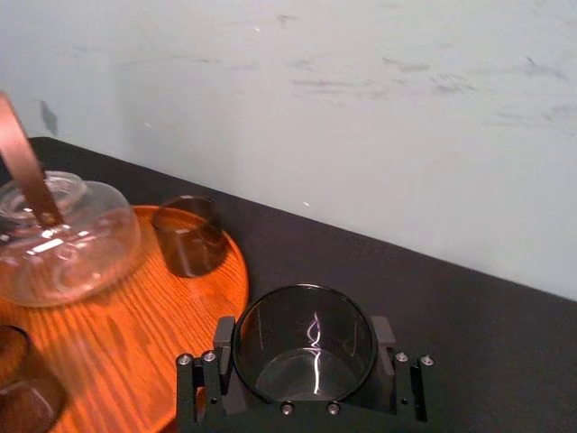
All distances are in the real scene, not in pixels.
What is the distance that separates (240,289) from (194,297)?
0.146ft

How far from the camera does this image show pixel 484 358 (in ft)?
0.884

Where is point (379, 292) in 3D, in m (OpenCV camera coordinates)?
(0.083, 0.067, 0.334)

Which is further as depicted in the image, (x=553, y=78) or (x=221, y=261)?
(x=221, y=261)

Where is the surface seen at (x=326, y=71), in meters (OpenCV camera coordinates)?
(0.036, -0.149, 0.352)

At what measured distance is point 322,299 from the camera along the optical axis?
19.0 cm

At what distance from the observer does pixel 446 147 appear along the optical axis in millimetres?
322

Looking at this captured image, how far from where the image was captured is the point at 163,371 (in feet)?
0.901

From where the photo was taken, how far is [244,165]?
1.580ft

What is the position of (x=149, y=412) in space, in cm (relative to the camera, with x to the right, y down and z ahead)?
(-9.9, 13.4, 24.8)

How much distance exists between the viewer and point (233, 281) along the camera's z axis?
0.353 m

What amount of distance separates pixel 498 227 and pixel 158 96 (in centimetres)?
47.2

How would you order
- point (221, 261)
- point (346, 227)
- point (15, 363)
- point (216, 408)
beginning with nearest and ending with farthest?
point (216, 408)
point (15, 363)
point (221, 261)
point (346, 227)

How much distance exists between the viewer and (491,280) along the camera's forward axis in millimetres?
337

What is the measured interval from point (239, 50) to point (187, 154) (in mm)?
195

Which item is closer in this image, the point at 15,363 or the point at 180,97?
the point at 15,363

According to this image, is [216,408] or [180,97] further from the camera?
[180,97]

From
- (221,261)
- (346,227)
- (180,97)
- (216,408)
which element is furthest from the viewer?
(180,97)

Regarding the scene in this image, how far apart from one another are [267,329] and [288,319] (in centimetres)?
1.3

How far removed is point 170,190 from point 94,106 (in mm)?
253

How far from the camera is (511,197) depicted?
1.021ft

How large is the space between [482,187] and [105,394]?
1.165 feet

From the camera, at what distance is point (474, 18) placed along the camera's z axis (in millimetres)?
265
